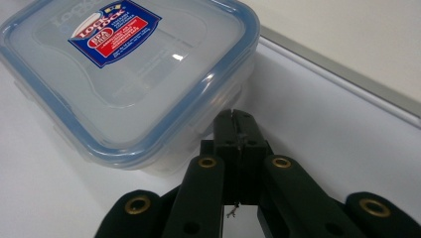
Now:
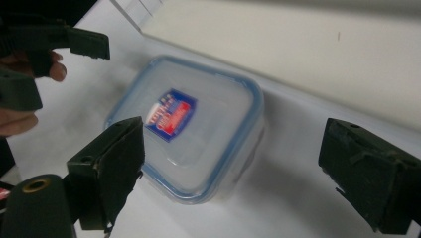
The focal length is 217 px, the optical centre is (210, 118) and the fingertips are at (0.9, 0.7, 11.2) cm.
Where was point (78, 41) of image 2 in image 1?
out of view
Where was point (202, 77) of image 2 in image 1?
out of view
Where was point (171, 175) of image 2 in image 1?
[91, 116]
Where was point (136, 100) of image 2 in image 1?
[66, 5]
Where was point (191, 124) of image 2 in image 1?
[142, 48]
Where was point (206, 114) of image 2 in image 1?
[169, 38]
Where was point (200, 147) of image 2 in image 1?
[149, 82]
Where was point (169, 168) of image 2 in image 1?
[91, 105]
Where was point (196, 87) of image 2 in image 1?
[163, 2]
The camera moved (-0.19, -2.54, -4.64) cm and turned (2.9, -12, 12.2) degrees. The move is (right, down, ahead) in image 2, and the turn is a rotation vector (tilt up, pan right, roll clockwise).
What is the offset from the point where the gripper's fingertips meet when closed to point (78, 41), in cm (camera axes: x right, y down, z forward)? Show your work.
In image 1: out of view, so can't triangulate
Estimated depth: about 21.0 cm
Right of the camera: about -12.9 cm
Down from the camera: about -7.6 cm
From the fingertips = (right, down, depth) - fingertips = (-12.9, -7.6, 21.0) - (0.9, 0.7, 11.2) = (-13.8, -8.3, 9.8) cm
Would the fingertips close on that exact spot? no
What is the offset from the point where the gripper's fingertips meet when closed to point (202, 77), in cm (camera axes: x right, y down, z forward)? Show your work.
In image 1: out of view, so can't triangulate
Estimated depth: about 16.5 cm
Right of the camera = (x - centre x) * depth / focal length = (202 - 210) * 16.5 / 217 = -0.6 cm
Down from the camera = (y - centre y) * depth / focal length = (77 - 118) * 16.5 / 217 = -3.1 cm
From the fingertips = (right, down, depth) - fingertips = (-0.6, -3.1, 16.5) - (0.9, 0.7, 11.2) = (-1.5, -3.8, 5.3) cm
Would the fingertips close on that exact spot? no
